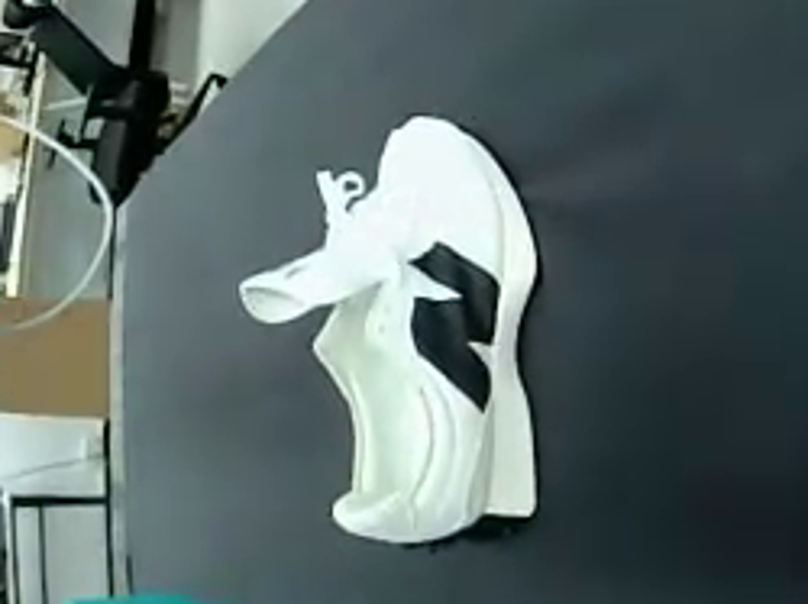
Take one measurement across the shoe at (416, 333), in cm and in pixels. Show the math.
True size ≈ 24.6 cm
Edges: (349, 174), (494, 516)
Size in the image = √((494 − 349)² + (516 − 174)²) = 371 px
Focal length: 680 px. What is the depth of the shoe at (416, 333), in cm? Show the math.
Depth = focal length × true size ÷ size in the image = 680 × 24.6 ÷ 371 = 45.1 cm
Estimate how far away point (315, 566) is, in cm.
61.7
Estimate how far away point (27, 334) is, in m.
2.483
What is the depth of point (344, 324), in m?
0.422
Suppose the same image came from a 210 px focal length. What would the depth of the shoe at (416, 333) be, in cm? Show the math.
Depth = focal length × true size ÷ size in the image = 210 × 24.6 ÷ 371 = 13.9 cm
